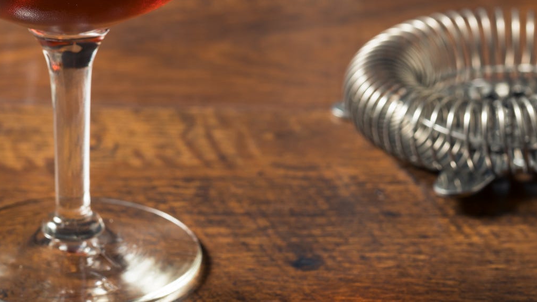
Point x=321, y=46 lies at roughly 68 cm from the camera.
distance from point x=454, y=146 to the glass stem seen at x=70, y=133 is roughly 12 cm
In the real scene, point x=473, y=60 and point x=389, y=199 are separated by 8 cm, point to point.
The depth of the glass stem is 55 cm.
From where the picture was taken, point x=389, y=199 is about 59 cm away.
The depth of point x=454, y=146 is 59 cm.
